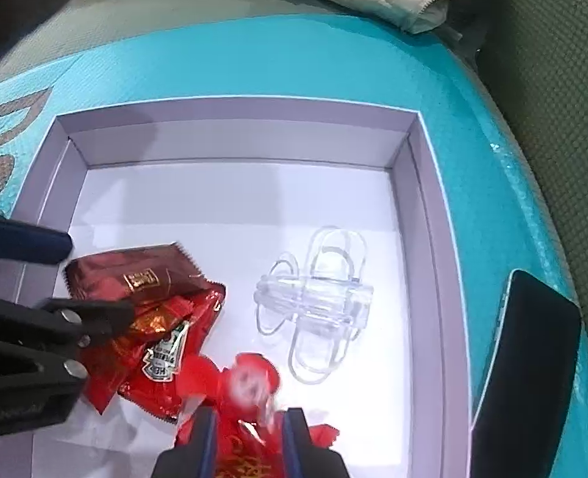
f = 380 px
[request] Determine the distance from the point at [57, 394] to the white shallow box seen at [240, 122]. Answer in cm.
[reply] Close to 17.3 centimeters.
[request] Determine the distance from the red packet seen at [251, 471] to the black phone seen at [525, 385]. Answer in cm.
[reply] Close to 16.2 centimeters.
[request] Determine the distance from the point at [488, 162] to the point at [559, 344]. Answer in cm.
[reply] Close to 14.9 centimeters.
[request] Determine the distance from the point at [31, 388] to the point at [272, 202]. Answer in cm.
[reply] Close to 17.1 centimeters.
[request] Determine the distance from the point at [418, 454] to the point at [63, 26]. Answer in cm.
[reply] Close to 62.8 centimeters.
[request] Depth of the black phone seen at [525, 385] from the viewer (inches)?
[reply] It's about 6.9 inches away.
